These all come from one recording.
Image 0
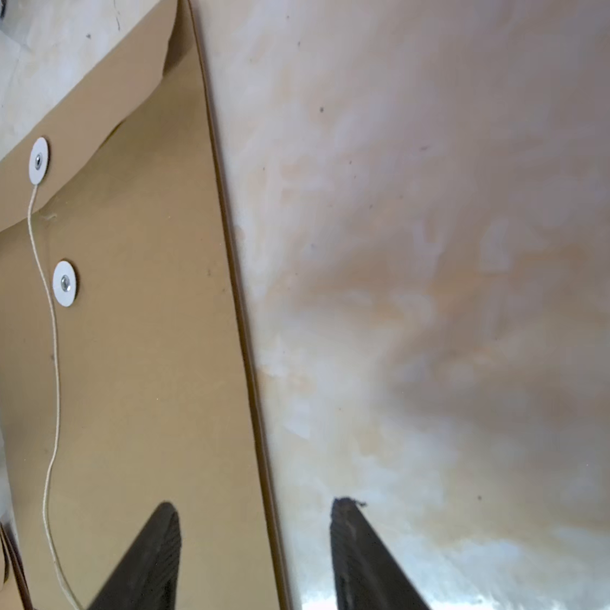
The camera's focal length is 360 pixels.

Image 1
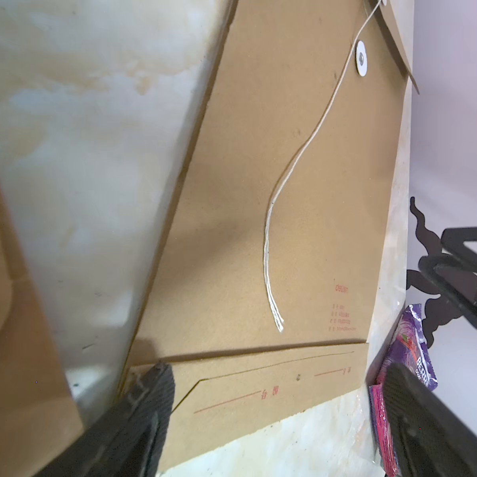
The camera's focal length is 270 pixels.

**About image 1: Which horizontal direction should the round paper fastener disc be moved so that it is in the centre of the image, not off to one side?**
Left.

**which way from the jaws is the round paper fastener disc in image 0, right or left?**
Left.

